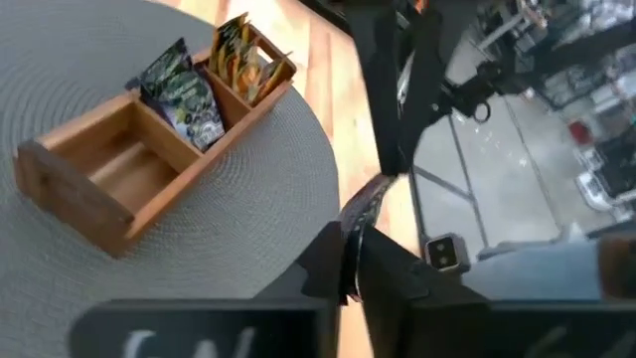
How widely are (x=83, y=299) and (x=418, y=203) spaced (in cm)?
42.4

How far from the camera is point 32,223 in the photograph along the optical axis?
20.9cm

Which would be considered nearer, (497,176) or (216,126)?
(216,126)

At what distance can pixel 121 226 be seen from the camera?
194 millimetres

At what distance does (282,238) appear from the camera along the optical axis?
320 millimetres

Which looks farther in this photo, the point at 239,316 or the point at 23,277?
the point at 23,277

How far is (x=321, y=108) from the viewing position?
18.07 inches

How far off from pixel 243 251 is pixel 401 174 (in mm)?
211

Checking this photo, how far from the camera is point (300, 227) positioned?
0.34 meters

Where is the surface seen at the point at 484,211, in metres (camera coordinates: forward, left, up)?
(2.474, -1.266, -0.226)

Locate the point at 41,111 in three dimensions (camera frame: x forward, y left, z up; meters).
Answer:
(0.243, 0.213, 0.054)

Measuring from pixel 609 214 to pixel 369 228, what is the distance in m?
4.83

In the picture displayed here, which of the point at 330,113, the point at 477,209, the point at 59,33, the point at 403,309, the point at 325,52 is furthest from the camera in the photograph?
the point at 477,209

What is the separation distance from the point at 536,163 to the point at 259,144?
4129mm

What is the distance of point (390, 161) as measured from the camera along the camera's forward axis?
0.11m

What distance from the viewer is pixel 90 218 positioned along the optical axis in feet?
0.66

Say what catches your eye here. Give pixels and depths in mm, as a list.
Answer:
- wooden tray (109, 169): 245 mm
- dark sachet (360, 211): 106 mm

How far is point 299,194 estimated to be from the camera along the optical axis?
14.13 inches
